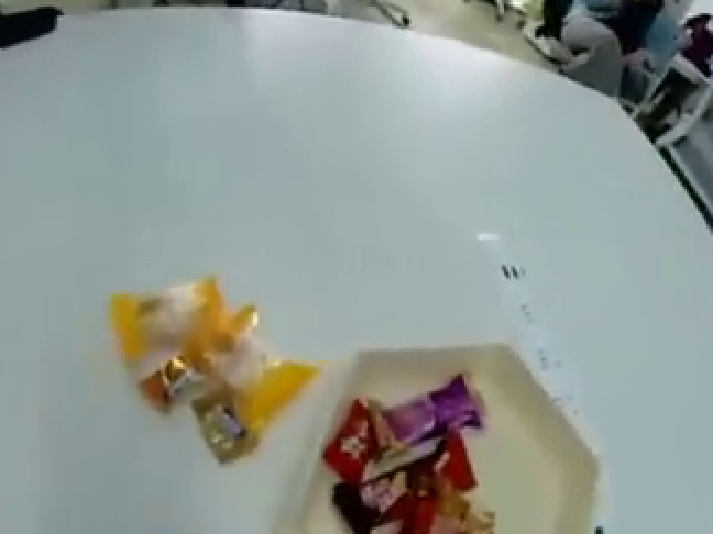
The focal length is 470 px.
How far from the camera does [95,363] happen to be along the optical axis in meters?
0.247

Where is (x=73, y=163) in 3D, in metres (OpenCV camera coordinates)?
(-0.235, -0.098, 0.339)

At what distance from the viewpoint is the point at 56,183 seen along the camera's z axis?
0.322 meters

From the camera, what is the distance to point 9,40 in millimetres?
433

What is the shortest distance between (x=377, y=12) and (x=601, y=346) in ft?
8.673

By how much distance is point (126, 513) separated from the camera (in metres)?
0.202

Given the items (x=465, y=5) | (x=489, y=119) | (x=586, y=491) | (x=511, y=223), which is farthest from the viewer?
(x=465, y=5)

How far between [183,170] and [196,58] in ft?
0.675

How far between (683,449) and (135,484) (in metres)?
0.477

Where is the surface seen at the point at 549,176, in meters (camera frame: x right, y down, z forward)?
(0.237, -0.116, 0.533)

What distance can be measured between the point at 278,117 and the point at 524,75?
0.507m

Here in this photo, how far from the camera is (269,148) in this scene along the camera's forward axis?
409 millimetres

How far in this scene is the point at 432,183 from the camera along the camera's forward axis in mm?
445

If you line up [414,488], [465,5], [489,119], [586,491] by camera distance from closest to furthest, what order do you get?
[414,488] < [586,491] < [489,119] < [465,5]

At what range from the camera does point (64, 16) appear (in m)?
0.504

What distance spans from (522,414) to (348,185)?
0.235 meters

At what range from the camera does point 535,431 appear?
0.297 m

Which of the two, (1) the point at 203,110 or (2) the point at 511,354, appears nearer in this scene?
(2) the point at 511,354

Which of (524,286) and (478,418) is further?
(524,286)

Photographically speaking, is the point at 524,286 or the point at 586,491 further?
the point at 524,286

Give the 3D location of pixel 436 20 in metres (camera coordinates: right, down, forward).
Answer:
(0.605, -1.743, 2.926)

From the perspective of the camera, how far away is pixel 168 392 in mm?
243

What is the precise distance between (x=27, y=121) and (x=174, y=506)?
38.5 cm
